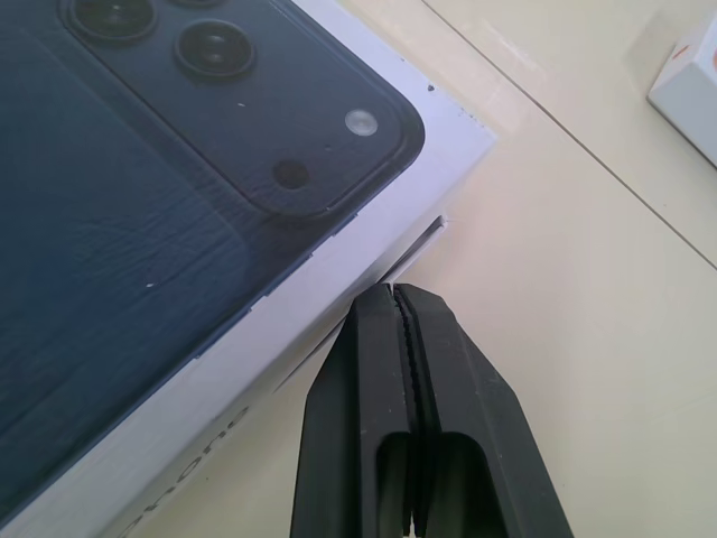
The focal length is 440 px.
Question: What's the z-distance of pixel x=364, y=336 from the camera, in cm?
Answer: 7.2 cm

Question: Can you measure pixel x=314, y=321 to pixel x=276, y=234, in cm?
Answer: 1.8 cm

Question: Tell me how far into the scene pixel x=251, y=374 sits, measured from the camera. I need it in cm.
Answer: 7.1 cm

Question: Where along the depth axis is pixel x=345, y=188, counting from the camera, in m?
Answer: 0.088 m

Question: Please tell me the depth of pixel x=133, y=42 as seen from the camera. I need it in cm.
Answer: 9.1 cm

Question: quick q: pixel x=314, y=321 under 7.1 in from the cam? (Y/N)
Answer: Y

